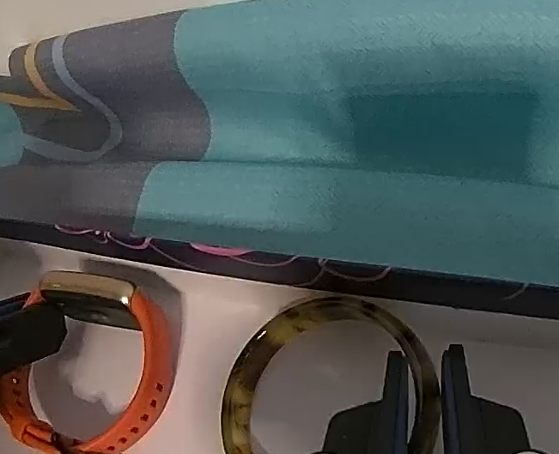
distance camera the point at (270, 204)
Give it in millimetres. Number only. 185
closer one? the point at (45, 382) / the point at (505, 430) point at (505, 430)
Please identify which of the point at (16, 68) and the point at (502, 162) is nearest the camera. point at (502, 162)
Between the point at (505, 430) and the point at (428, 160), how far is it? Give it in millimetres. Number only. 137
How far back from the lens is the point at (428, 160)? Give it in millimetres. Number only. 199
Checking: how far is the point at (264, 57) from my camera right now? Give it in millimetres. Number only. 200
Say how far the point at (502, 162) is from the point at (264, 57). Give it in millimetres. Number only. 101
